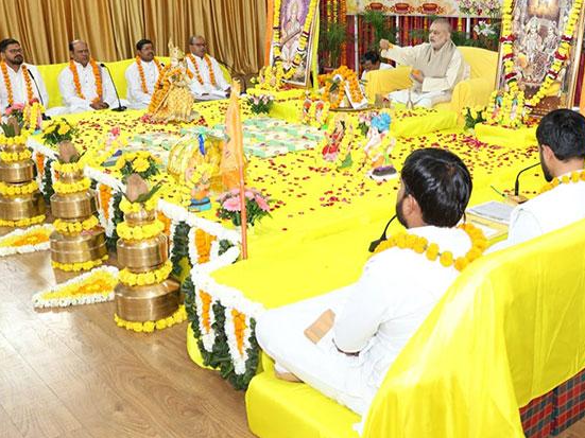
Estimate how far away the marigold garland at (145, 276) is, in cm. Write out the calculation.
Edges: (117, 279), (172, 269)
Real size ≈ 27.6 cm
Apparent size = √((172 - 117)² + (279 - 269)²) = 56 px
Focal length ≈ 700 px
Distance = focal length · real size / apparent size = 700 · 27.6 / 56 = 345.0 cm
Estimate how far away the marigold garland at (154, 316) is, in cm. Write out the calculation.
Edges: (114, 321), (186, 316)
Real size ≈ 34.8 cm
Apparent size = √((186 - 114)² + (321 - 316)²) = 72 px
Distance = focal length · real size / apparent size = 700 · 34.8 / 72 = 338.3 cm
